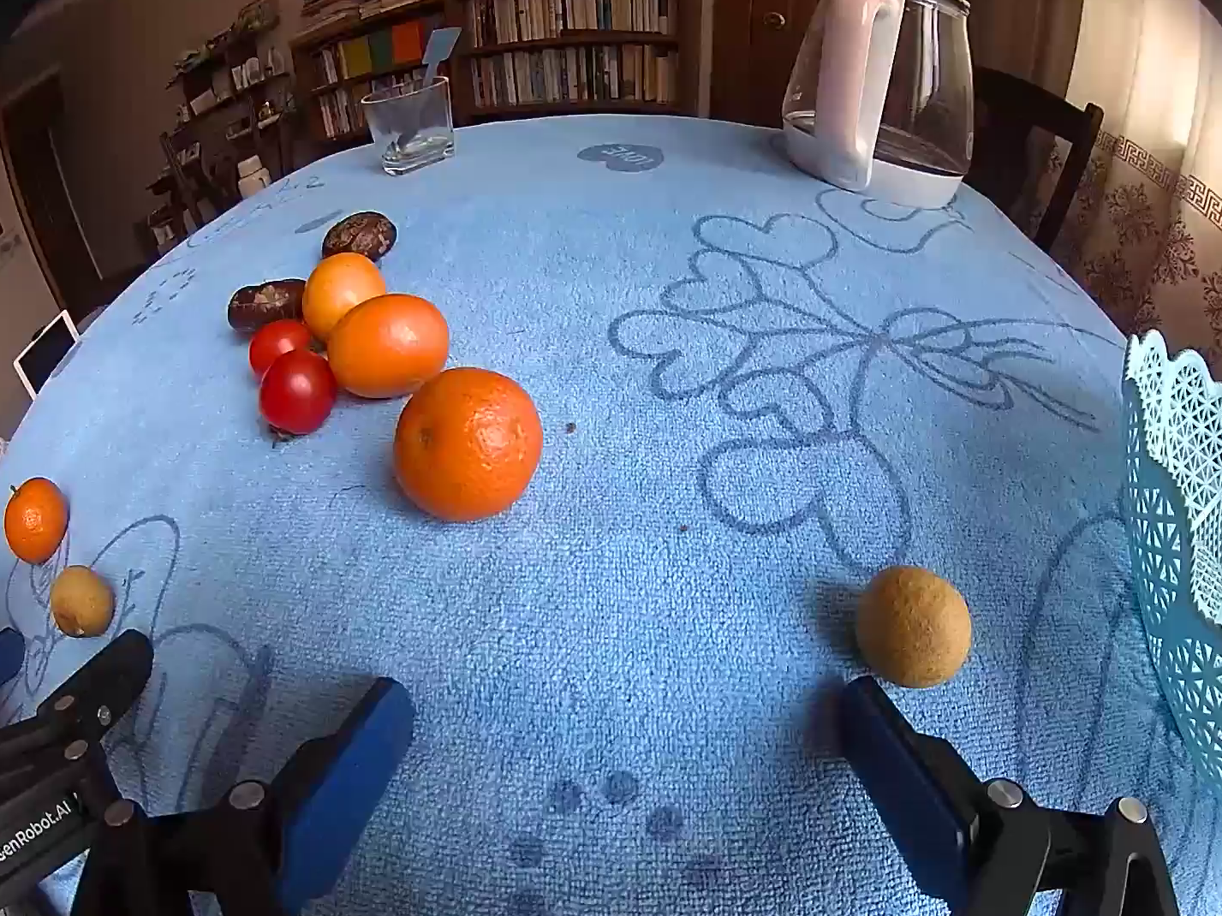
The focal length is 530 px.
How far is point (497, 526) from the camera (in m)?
0.133
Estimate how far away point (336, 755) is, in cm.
7.4
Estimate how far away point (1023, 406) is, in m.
0.160
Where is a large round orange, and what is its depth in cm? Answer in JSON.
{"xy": [470, 437], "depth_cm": 11.2}
